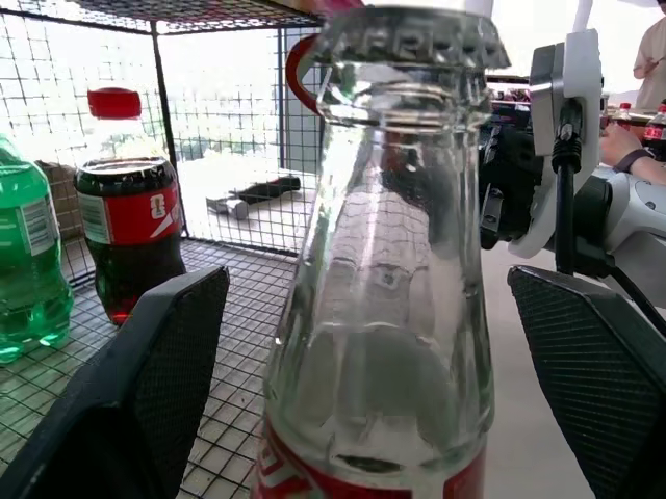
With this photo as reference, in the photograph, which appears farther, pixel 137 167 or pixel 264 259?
pixel 264 259

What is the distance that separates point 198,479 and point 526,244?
7.74 inches

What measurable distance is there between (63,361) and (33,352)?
0.97 inches

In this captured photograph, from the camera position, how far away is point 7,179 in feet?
0.747

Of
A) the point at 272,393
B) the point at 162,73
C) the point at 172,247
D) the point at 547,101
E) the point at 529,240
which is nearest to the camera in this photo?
the point at 272,393

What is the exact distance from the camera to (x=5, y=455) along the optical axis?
0.637ft

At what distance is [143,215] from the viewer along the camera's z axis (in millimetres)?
263

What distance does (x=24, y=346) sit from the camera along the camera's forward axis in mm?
259

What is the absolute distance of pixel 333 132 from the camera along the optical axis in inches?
3.23

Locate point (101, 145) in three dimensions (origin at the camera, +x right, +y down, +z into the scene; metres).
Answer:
(-0.146, -0.066, 0.254)

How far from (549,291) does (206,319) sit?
0.070 metres

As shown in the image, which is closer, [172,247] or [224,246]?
[172,247]

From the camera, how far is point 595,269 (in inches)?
7.89

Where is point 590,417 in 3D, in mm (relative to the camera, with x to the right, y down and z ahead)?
(43, 28, 69)

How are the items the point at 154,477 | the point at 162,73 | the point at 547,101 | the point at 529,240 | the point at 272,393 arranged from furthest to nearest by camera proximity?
the point at 162,73 → the point at 529,240 → the point at 547,101 → the point at 272,393 → the point at 154,477

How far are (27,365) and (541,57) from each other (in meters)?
0.327

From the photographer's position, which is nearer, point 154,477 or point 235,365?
point 154,477

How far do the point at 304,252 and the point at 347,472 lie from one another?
0.146 feet

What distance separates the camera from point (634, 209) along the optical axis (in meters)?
0.201

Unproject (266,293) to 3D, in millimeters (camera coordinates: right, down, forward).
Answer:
(-57, 36, 340)

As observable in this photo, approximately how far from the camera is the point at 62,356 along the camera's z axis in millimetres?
265

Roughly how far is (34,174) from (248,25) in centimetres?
19.4

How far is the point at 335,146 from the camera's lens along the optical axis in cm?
8.2
